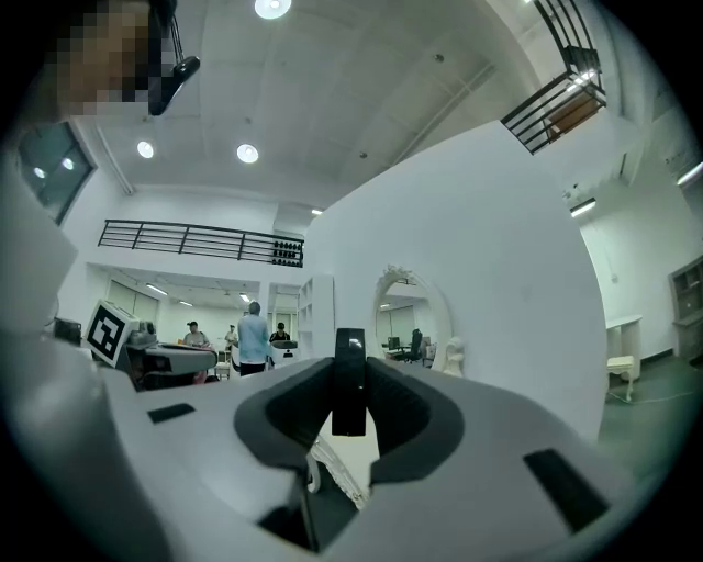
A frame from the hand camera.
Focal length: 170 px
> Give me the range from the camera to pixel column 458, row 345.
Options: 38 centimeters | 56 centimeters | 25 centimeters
56 centimeters
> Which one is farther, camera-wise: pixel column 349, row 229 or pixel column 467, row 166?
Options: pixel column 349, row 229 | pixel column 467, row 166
pixel column 349, row 229
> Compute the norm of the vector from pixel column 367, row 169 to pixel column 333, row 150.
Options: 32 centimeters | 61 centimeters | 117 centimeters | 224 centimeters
117 centimeters
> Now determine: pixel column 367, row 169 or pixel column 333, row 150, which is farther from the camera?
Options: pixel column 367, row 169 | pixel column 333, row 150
pixel column 367, row 169
